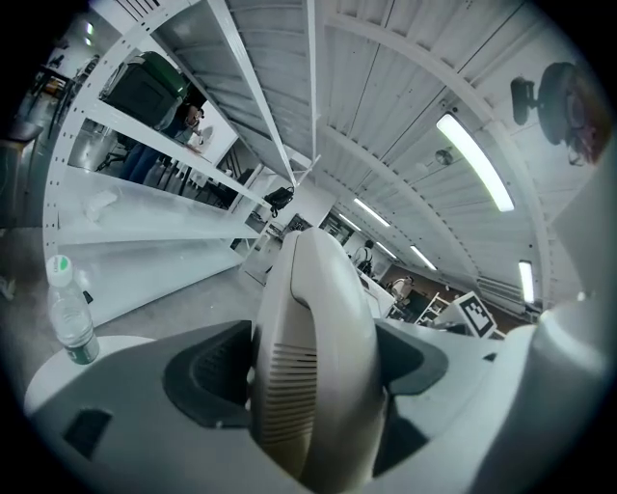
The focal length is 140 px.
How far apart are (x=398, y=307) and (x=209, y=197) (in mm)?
6440

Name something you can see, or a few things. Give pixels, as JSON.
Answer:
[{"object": "handset", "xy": [317, 317]}]

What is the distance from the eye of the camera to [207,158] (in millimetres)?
2939

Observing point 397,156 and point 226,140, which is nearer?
point 397,156

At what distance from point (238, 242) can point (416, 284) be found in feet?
19.277

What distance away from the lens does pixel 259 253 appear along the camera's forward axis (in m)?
3.154

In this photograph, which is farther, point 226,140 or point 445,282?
point 445,282

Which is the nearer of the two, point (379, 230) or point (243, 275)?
point (243, 275)

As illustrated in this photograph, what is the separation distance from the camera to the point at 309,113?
3.121 ft

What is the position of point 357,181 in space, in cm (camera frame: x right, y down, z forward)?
(124.2, -182.1, 365.2)

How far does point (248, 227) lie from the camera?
74.50 inches

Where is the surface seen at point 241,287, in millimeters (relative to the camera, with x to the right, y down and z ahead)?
(-884, 484, 1709)

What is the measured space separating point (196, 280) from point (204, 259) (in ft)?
1.192

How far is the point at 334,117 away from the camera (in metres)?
2.029

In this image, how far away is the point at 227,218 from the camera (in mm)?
1548

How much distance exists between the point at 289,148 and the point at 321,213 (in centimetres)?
343.4

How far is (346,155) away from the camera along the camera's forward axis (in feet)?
9.538

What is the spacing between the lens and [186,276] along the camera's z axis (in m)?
0.973
